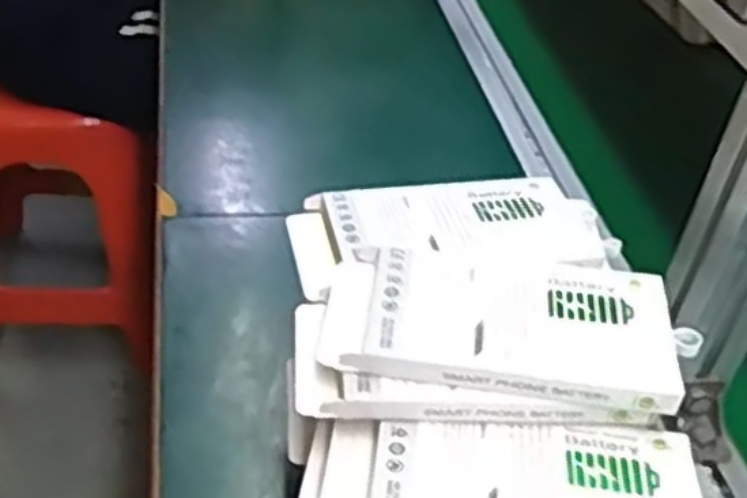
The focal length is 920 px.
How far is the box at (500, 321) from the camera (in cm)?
42.5
